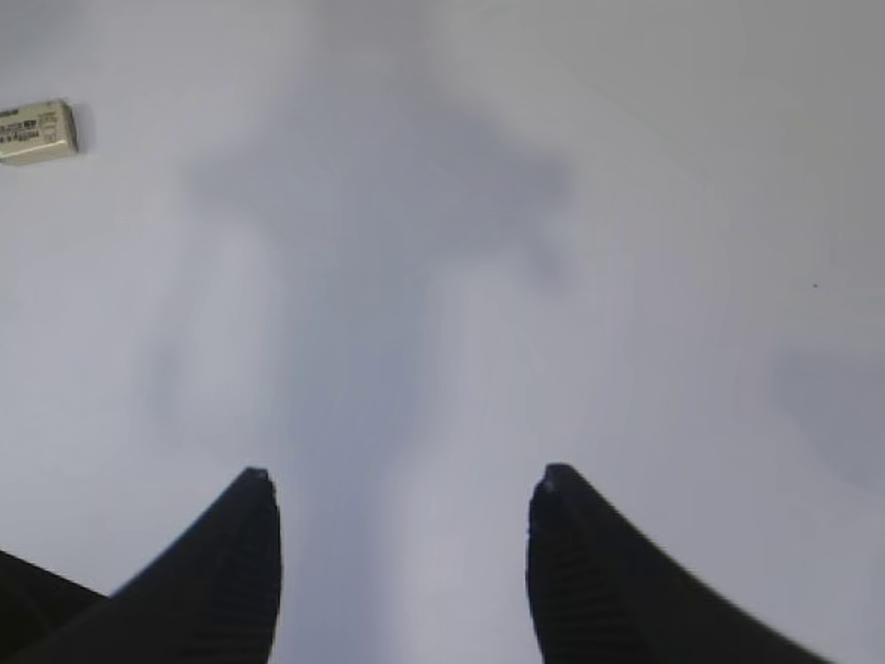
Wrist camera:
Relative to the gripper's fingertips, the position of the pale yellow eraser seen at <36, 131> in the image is higher.
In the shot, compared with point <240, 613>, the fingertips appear higher.
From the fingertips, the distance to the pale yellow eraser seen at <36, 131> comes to 11.2 inches.
